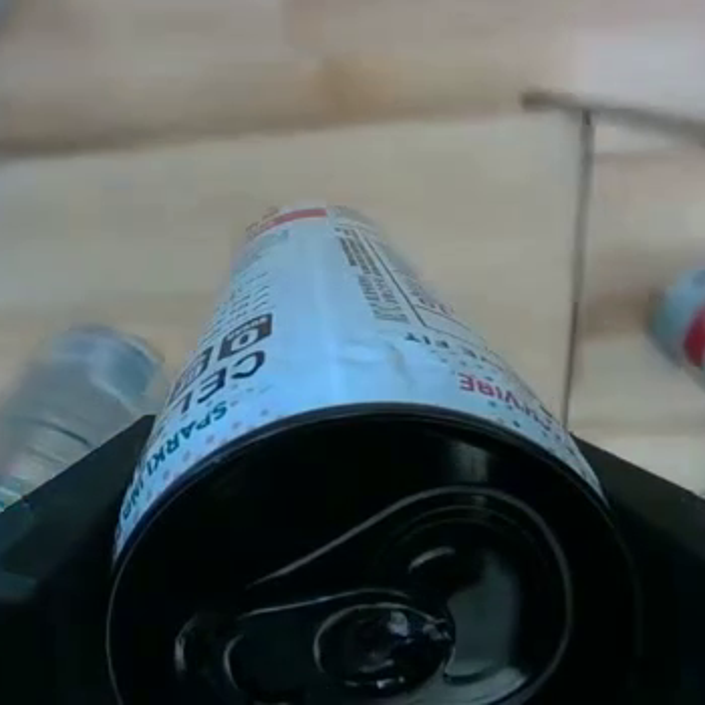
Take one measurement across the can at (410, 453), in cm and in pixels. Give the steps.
Physical size ≈ 4.8 cm
Edges: (144, 453), (579, 453)
Size in pixels = 579 − 144 = 435 px
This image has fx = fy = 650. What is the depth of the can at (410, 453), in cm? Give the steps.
Depth = focal length × physical size ÷ size in pixels = 650 × 4.8 ÷ 435 = 7.2 cm
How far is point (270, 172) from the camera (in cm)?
24.0
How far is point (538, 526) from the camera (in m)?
0.068
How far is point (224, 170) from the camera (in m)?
0.240
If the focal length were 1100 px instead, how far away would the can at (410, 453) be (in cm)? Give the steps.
Depth = focal length × physical size ÷ size in pixels = 1100 × 4.8 ÷ 435 = 12.1 cm
